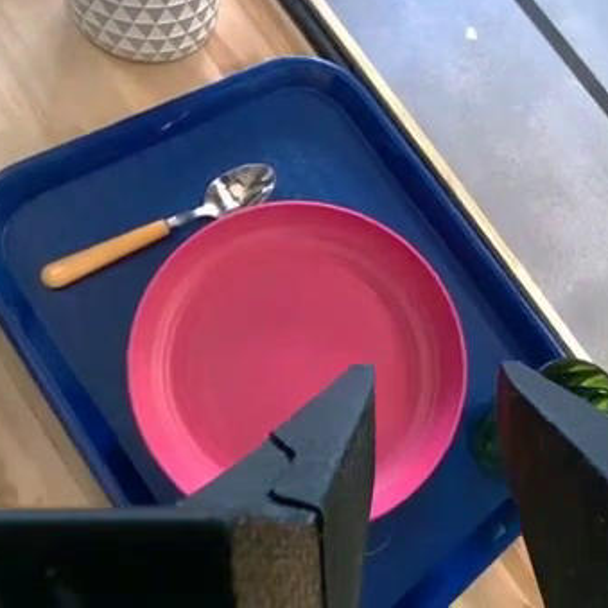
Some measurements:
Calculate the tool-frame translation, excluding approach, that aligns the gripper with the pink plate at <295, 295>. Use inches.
left 3.4 inches, down 4.6 inches
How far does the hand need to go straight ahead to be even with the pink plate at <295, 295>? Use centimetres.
about 34.7 centimetres
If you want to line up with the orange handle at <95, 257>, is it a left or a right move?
left
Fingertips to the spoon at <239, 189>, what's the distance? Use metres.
about 0.410 metres
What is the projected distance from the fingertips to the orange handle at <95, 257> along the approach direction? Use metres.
about 0.325 metres
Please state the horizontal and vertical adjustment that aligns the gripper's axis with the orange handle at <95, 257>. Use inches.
left 9.2 inches, down 3.1 inches
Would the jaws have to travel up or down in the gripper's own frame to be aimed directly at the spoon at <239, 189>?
down
